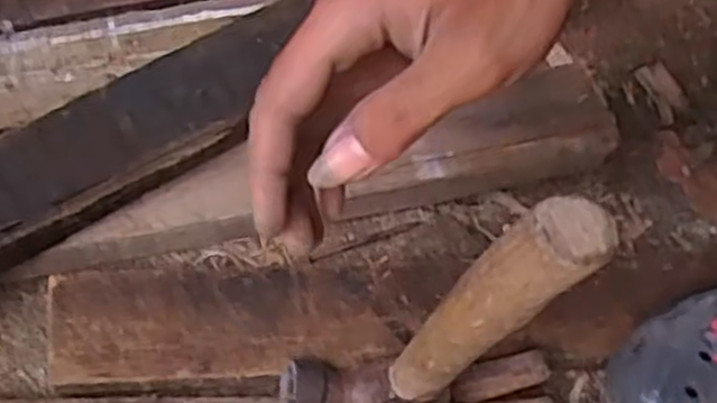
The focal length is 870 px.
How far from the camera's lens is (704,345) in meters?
0.422

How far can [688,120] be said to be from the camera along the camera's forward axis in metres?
0.609

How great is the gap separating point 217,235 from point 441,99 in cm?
24.2

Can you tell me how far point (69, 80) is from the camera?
1.628 feet

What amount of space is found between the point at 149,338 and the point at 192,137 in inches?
4.21

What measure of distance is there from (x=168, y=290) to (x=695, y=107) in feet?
1.236

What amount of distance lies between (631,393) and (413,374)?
0.102 meters

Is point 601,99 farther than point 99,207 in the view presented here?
Yes

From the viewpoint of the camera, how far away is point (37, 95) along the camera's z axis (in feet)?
1.607

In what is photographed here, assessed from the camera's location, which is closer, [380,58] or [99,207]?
[380,58]

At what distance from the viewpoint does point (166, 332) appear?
0.441m

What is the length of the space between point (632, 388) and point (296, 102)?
219 millimetres

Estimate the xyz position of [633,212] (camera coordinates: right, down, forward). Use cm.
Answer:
(17.3, 0.8, 57.9)

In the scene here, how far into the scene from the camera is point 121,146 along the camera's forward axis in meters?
0.446

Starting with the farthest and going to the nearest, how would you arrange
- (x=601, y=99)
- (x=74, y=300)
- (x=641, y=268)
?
(x=601, y=99) → (x=641, y=268) → (x=74, y=300)

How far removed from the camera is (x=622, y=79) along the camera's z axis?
2.020 feet

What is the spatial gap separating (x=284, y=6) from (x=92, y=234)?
16.5 cm

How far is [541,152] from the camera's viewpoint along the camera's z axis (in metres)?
0.527

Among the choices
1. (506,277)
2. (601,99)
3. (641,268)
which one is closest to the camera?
(506,277)

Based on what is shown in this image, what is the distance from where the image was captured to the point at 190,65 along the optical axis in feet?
1.545

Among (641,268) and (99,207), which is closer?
(99,207)

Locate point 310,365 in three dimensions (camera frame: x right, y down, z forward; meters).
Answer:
(-0.024, 0.082, 0.432)

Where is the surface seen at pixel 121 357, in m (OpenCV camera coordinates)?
(-0.122, 0.080, 0.435)
